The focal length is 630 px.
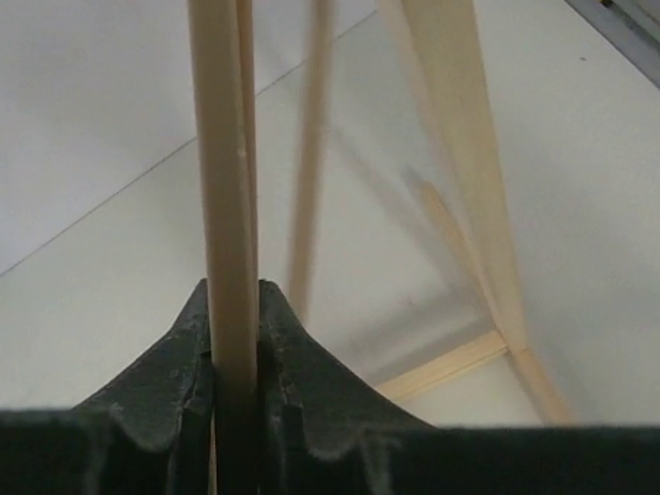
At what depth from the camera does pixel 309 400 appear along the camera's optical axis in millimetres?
81

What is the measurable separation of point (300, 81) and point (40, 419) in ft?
1.973

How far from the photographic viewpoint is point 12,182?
0.555 metres

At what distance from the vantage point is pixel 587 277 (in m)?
0.484

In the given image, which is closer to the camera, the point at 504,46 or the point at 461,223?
the point at 461,223

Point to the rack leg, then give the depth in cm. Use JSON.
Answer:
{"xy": [218, 160], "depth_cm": 9.1}

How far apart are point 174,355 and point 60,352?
0.571 metres

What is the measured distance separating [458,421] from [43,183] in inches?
16.69

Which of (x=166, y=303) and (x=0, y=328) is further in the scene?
(x=0, y=328)

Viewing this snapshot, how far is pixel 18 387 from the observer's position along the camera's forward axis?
1.991ft

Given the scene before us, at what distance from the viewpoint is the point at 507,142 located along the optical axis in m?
0.532

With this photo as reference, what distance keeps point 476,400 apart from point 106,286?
1.180ft

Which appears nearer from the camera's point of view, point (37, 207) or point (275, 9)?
point (275, 9)

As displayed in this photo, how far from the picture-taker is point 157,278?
59.4cm

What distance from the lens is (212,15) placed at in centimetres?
8.5

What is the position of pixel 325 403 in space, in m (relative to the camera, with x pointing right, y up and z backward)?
(-0.001, -0.019, -0.081)

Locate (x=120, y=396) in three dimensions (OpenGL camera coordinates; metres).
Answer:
(-0.027, -0.019, -0.080)

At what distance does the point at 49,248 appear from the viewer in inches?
25.47
